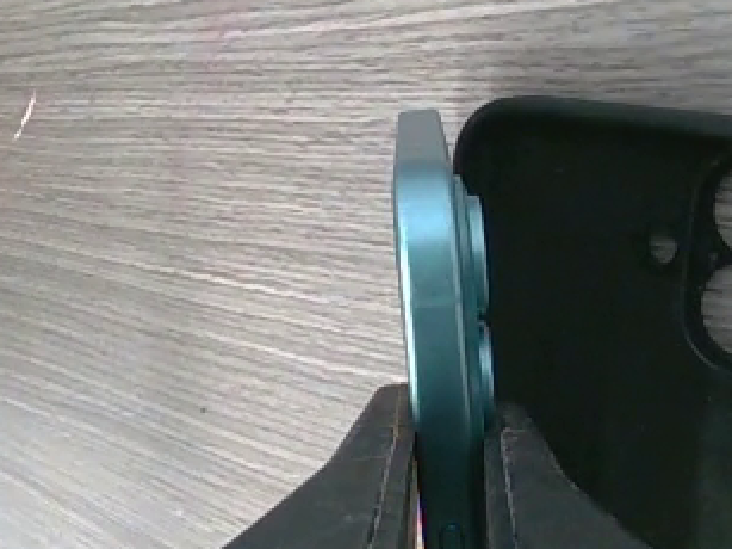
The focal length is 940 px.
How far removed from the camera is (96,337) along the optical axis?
32.7cm

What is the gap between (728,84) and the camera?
0.504ft

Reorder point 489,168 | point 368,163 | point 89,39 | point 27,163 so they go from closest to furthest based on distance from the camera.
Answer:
1. point 489,168
2. point 368,163
3. point 89,39
4. point 27,163

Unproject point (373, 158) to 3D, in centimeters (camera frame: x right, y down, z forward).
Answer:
(0.2, -2.7, 21.8)

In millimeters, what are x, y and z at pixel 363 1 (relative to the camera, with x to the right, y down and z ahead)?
(0, -61, 213)

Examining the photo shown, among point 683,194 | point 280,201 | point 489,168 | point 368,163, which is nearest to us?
point 683,194

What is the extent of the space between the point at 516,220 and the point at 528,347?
25mm

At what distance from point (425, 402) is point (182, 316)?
0.179 m

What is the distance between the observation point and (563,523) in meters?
0.089

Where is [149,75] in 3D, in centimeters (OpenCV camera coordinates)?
(-6.2, -5.7, 28.0)

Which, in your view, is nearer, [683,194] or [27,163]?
[683,194]

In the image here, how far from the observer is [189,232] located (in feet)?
0.911

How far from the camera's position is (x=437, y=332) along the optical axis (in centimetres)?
11.6

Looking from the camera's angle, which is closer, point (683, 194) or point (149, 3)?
point (683, 194)

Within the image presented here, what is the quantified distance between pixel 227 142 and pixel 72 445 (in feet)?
0.507

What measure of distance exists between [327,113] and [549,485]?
0.470ft

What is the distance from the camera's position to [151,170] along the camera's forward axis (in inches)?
11.29

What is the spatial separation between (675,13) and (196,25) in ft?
0.467

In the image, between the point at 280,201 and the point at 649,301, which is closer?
the point at 649,301

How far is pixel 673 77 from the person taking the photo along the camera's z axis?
0.527ft

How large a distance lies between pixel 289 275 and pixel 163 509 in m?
0.112

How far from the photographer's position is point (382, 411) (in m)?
0.134

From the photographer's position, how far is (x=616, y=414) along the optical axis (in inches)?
6.60
